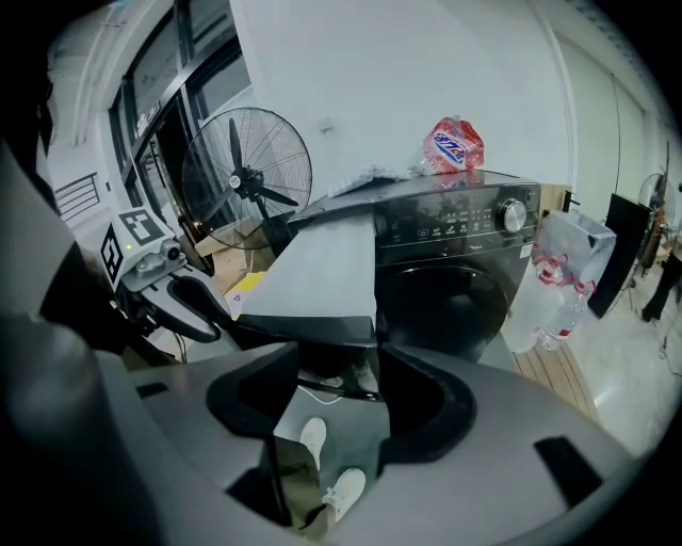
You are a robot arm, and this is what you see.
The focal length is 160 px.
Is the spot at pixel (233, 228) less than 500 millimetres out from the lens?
no

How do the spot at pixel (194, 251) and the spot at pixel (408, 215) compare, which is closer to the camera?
the spot at pixel (408, 215)

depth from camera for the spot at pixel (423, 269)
305 millimetres

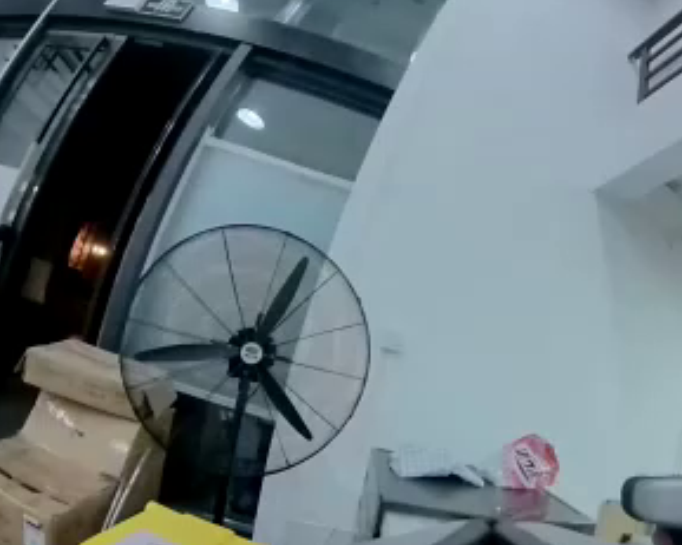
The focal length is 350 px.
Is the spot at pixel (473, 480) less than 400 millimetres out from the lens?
no

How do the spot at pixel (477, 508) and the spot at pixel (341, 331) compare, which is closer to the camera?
the spot at pixel (477, 508)

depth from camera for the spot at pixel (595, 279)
1528 millimetres

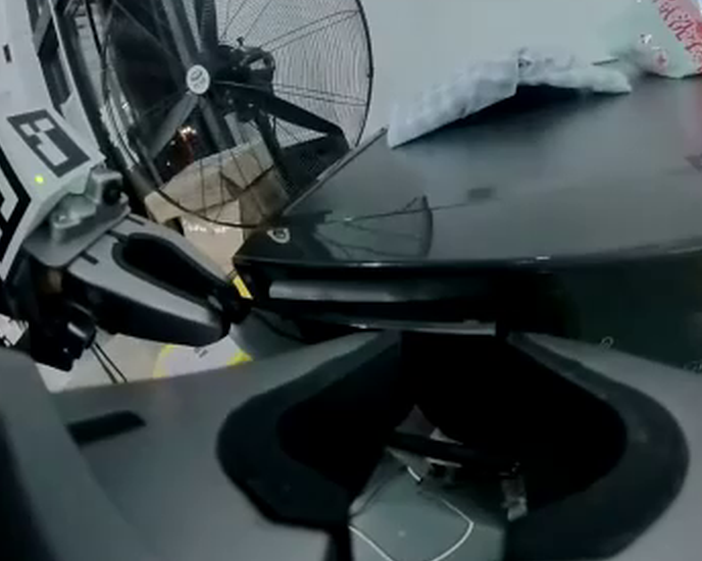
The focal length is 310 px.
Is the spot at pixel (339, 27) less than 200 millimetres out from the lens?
no

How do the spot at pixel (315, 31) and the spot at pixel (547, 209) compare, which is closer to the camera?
the spot at pixel (547, 209)

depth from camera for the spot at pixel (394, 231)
152 millimetres

